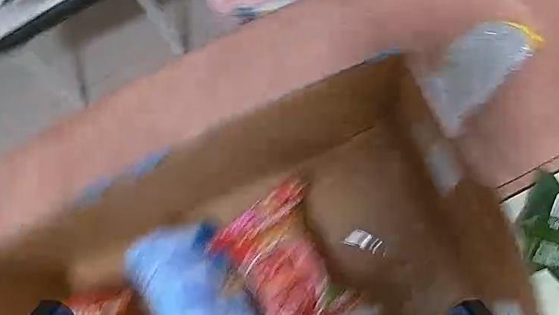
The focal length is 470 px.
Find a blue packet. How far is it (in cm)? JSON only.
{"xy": [180, 290], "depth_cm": 34.0}
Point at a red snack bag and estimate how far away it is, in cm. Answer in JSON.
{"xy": [278, 252], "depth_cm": 34.0}
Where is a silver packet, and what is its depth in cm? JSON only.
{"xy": [478, 63], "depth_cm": 35.1}
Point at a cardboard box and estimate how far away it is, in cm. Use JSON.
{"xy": [429, 177], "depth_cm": 33.0}
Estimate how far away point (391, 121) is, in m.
0.362
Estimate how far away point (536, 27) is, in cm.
36.2
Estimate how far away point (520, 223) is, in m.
0.320
